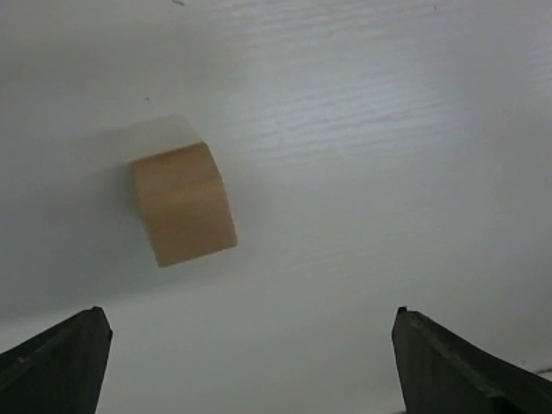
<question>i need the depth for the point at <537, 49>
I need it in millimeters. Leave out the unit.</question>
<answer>233</answer>
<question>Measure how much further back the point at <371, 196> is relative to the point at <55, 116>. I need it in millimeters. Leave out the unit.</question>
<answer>54</answer>
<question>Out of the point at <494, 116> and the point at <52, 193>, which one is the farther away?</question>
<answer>point at <494, 116></answer>
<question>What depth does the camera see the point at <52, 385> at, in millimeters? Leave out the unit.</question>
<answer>107</answer>
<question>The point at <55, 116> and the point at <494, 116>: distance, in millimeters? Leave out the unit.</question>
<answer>179</answer>
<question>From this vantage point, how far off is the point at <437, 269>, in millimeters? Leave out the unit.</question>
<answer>279</answer>
